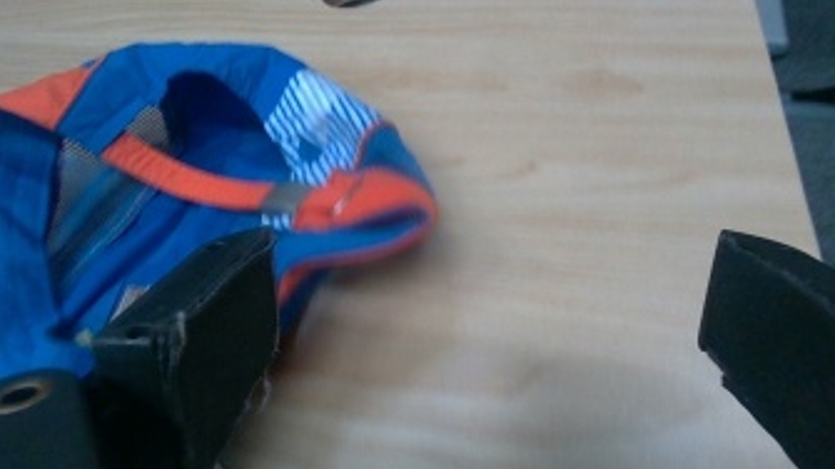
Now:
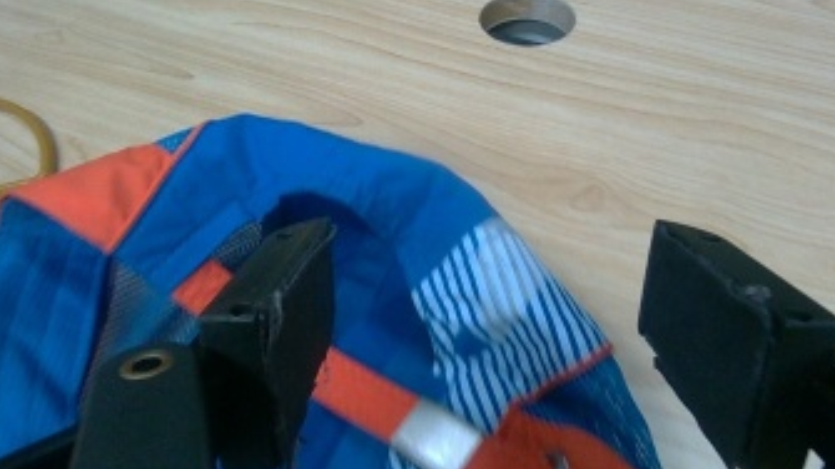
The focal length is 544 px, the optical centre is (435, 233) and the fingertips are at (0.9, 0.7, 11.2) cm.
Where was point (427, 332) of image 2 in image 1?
[280, 147]
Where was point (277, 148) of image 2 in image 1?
[163, 57]
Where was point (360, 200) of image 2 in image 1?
[219, 70]
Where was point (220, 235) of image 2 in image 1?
[129, 117]
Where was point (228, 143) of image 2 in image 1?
[127, 59]
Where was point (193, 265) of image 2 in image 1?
[113, 136]
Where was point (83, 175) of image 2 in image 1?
[29, 87]
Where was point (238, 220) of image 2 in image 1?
[141, 106]
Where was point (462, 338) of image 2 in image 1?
[302, 147]
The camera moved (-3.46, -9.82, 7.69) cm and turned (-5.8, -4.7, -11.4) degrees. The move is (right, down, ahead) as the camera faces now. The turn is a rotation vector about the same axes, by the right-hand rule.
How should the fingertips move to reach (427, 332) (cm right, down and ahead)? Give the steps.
Match in image 1: (280, 147)
Lens distortion: small
With the camera's turn undone = (280, 147) rotated by (5.8, 4.7, 11.4) degrees = (349, 67)
Disparity in y = 67 - 332 = -265 px
Pixels from centre = 67 - 233 = -166 px
Depth = (focal length * move down - pixels from centre * move ahead) / disparity = (544 * (-9.82) - (-166) * 7.69) / (-265) = (-5342.08 - (-1276.54)) / (-265) = -4065.54 / (-265) = 15.3 cm
Right of the camera = (x - centre x) * depth / focal length = (427 - 435) * 15.3 / 544 = -0.2 cm
Down from the camera = (y - centre y) * depth / focal length = (332 - 233) * 15.3 / 544 = 2.8 cm
From the fingertips = (right, down, depth) - fingertips = (-0.2, 2.8, 15.3) - (0.9, 0.7, 11.2) = (-1.1, 2.1, 4.1) cm
If I closed now, would that point be between the fingertips? no
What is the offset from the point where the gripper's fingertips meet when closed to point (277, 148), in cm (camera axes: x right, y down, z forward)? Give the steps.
Match in image 1: (163, 57)
Lens distortion: small
With the camera's turn undone = (163, 57) rotated by (5.8, 4.7, 11.4) degrees = (251, -46)
Disparity in y = -46 - 148 = -194 px
Pixels from centre = -46 - 233 = -279 px
Depth = (focal length * move down - pixels from centre * move ahead) / disparity = (544 * (-9.82) - (-279) * 7.69) / (-194) = (-5342.08 - (-2145.51)) / (-194) = -3196.57 / (-194) = 16.5 cm
Right of the camera = (x - centre x) * depth / focal length = (277 - 435) * 16.5 / 544 = -4.8 cm
Down from the camera = (y - centre y) * depth / focal length = (148 - 233) * 16.5 / 544 = -2.6 cm
From the fingertips = (right, down, depth) - fingertips = (-4.8, -2.6, 16.5) - (0.9, 0.7, 11.2) = (-5.7, -3.3, 5.3) cm
If I closed now, would that point be between the fingertips? no
